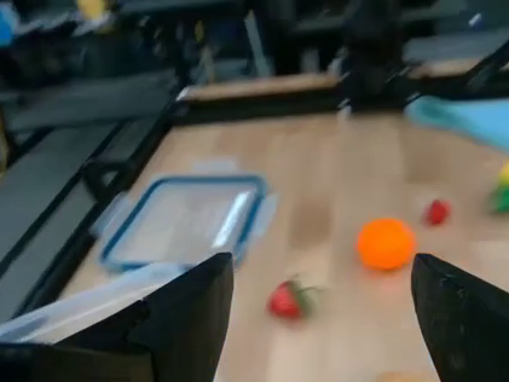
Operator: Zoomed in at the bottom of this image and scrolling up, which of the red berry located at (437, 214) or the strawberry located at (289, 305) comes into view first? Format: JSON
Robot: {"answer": "the strawberry"}
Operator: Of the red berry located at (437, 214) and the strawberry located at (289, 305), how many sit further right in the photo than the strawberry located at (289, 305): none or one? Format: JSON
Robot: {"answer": "one"}
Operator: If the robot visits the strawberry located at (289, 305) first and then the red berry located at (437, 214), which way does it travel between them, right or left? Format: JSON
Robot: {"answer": "right"}
